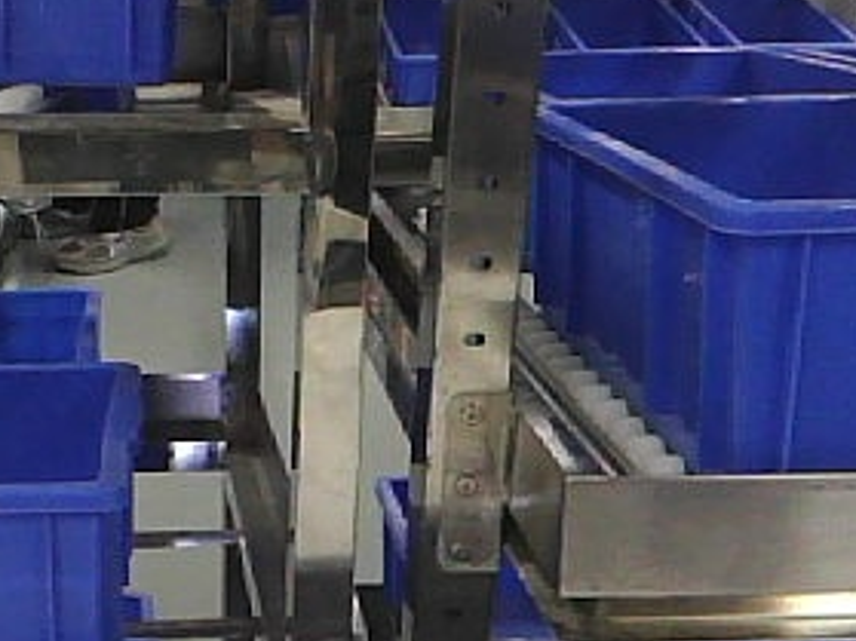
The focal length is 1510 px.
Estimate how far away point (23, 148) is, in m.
0.821
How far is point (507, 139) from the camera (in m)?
0.853
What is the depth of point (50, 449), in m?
1.240
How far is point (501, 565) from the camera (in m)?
0.965
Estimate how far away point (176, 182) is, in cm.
83.3
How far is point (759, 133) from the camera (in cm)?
121.6
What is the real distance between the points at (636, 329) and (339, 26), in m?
0.314
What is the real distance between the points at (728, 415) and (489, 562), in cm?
20.2
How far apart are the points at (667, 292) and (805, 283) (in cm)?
11.6
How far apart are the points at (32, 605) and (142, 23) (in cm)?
51.8
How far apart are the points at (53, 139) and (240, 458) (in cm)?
85.1
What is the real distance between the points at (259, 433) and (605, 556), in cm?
86.2
